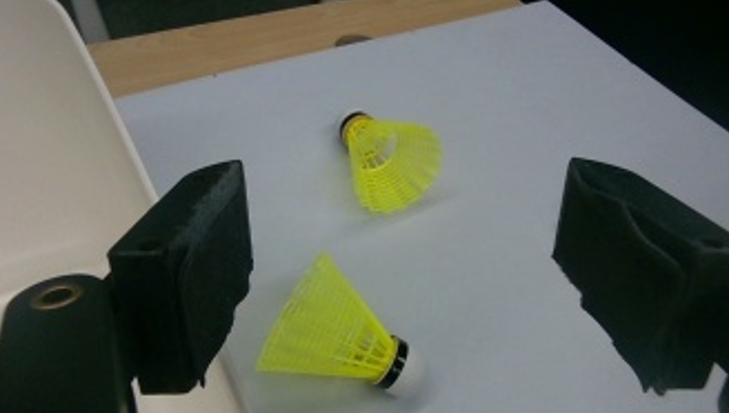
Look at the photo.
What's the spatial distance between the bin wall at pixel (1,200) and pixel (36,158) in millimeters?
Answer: 30
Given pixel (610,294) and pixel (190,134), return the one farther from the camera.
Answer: pixel (190,134)
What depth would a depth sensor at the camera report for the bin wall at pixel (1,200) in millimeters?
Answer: 231
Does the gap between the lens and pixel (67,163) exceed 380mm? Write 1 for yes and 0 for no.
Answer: 0
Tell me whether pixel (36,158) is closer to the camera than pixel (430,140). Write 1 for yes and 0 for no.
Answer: 1
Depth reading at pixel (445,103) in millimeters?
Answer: 416
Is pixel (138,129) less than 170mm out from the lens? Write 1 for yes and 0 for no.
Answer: 0
